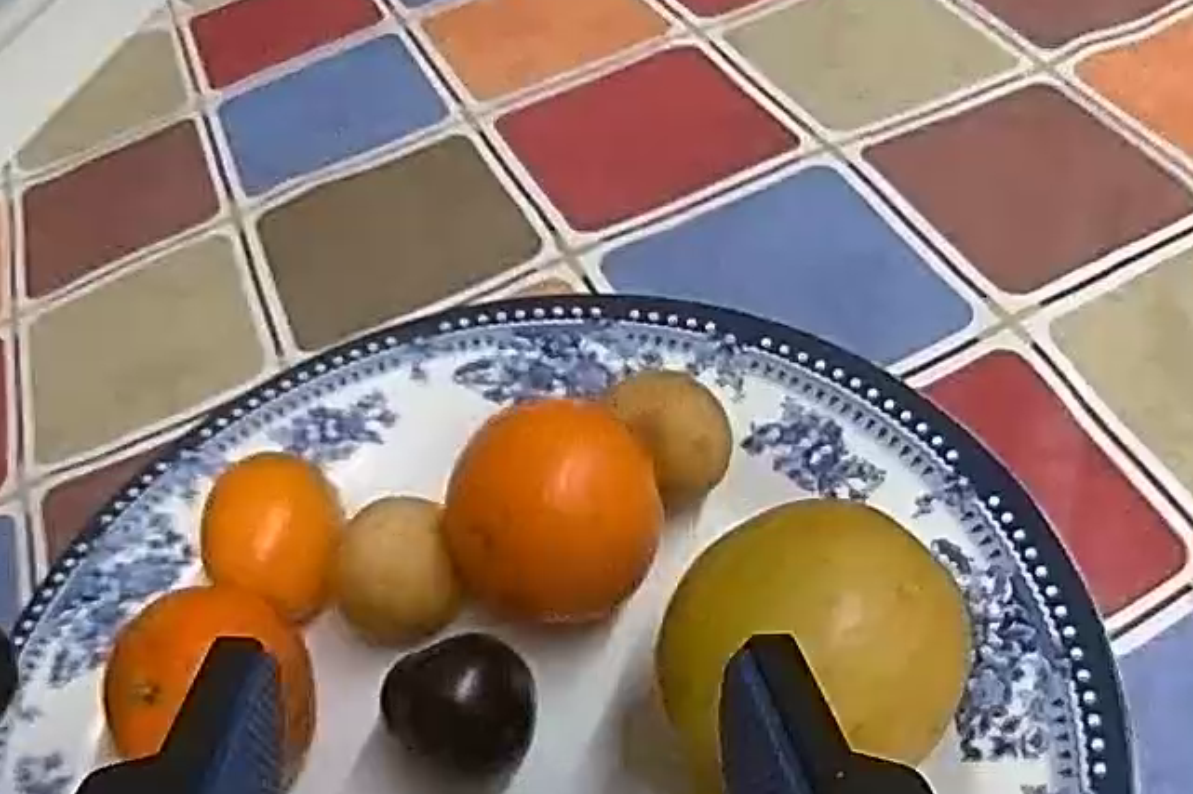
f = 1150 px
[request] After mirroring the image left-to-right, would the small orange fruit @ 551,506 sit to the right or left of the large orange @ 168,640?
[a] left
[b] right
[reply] [a] left
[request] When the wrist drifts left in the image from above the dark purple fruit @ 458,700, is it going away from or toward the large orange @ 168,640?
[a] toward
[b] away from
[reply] [a] toward
